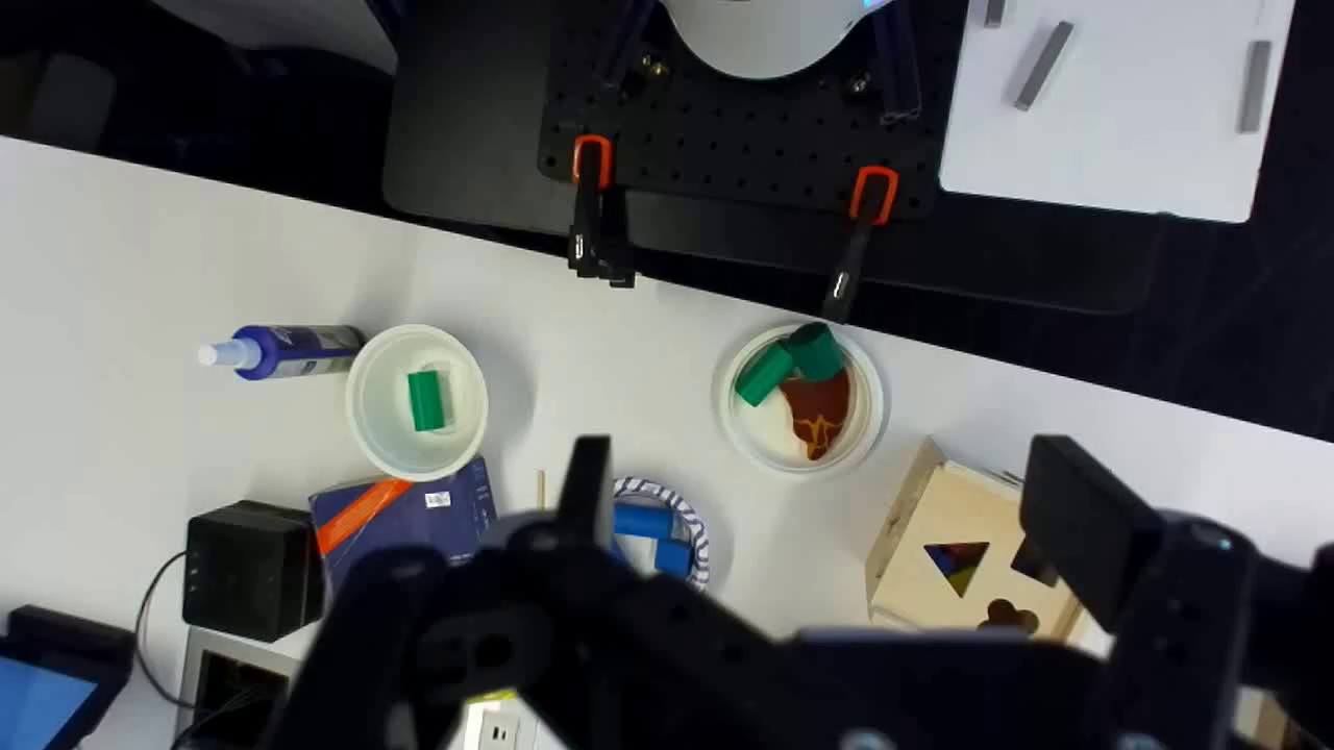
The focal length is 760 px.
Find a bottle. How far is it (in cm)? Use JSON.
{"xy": [271, 350], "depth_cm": 70.4}
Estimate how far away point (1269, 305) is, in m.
1.414
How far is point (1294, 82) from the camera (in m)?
1.389
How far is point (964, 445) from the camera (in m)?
0.713
